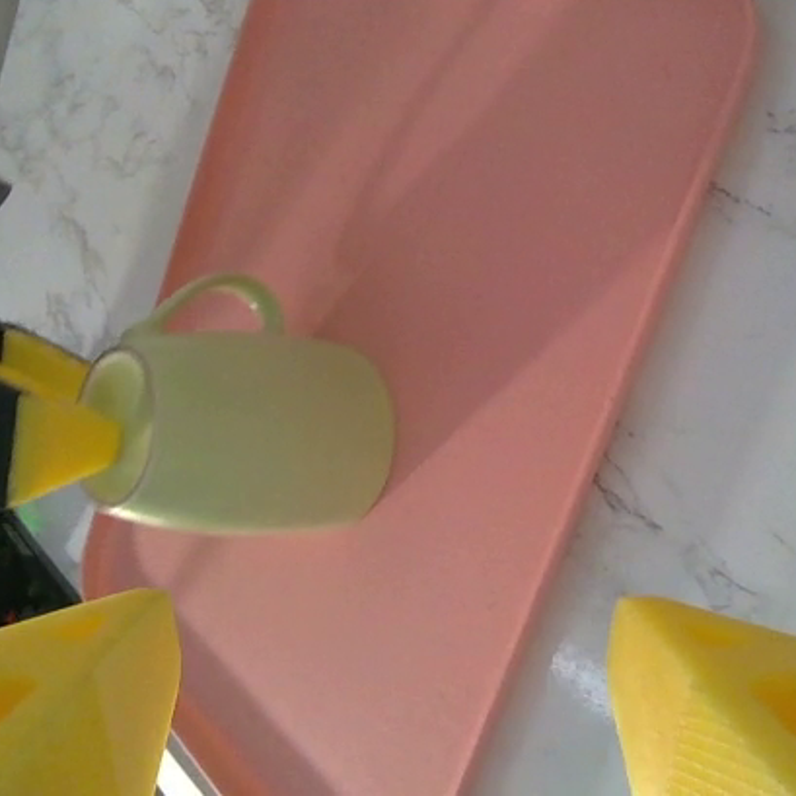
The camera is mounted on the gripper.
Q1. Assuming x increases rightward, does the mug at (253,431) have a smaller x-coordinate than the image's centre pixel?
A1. Yes.

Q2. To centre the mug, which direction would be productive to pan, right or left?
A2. Left.

